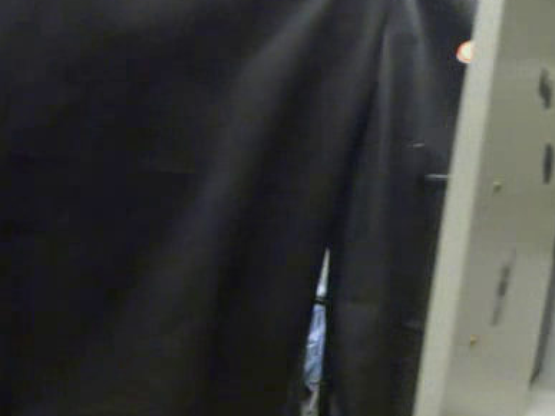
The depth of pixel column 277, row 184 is 28 inches.
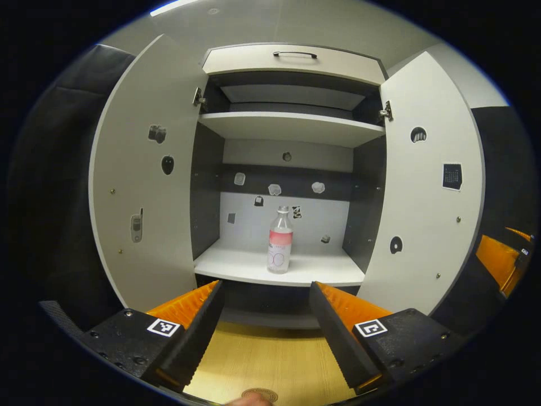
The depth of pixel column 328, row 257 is 21 inches.
